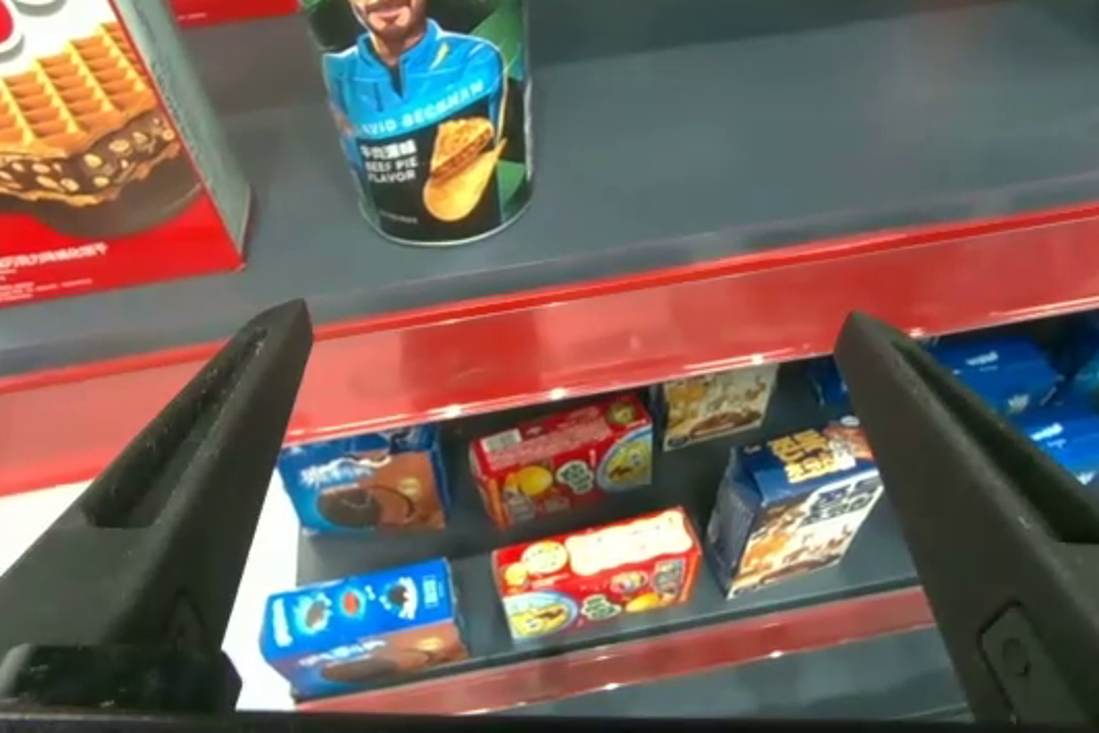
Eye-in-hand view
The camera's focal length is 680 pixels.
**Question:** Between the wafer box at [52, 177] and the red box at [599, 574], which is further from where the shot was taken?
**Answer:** the red box

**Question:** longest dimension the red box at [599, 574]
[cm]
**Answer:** ~14 centimeters

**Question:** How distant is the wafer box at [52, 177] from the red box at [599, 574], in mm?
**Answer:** ~386 millimeters

